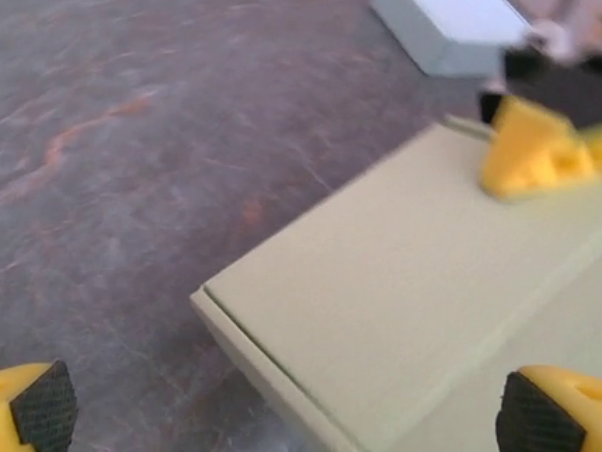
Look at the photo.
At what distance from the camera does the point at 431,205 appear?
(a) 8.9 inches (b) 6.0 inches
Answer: (a)
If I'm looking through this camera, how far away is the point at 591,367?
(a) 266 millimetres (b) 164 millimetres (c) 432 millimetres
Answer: (b)
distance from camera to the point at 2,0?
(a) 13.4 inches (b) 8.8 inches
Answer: (a)
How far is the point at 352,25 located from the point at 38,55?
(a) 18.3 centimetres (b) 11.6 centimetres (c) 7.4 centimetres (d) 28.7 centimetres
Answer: (d)
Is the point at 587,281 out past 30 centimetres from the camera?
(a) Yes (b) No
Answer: (b)
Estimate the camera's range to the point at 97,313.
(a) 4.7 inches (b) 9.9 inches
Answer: (b)
